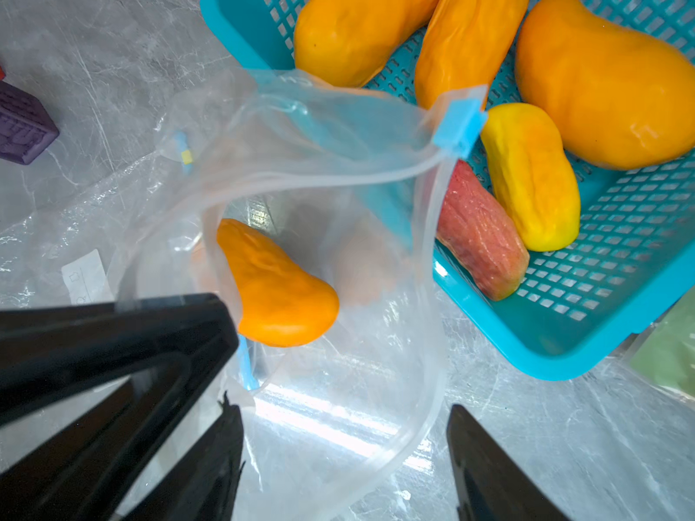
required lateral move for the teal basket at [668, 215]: right
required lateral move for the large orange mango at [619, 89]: right
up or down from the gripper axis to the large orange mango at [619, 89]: up
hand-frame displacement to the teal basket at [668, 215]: right: 20.9 cm, up: 2.4 cm and forward: 12.0 cm
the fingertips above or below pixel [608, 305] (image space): below
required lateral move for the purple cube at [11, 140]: left
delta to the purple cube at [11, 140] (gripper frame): left: 35.5 cm, up: 5.1 cm and forward: 26.0 cm
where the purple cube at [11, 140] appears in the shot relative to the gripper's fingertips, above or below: above
